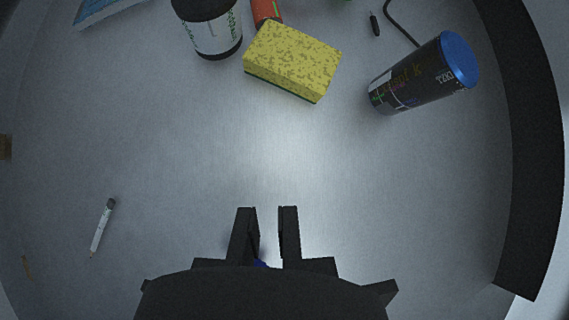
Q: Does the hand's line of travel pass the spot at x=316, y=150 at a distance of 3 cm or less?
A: no
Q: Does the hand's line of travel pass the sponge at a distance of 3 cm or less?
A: no
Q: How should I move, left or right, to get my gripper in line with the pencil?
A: The answer is left.
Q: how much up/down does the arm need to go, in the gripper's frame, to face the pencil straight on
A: Go 8.4 cm down.
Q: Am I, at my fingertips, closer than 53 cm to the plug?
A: yes
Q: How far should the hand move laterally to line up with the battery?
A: Roughly 1.1 cm to the left for the battery.
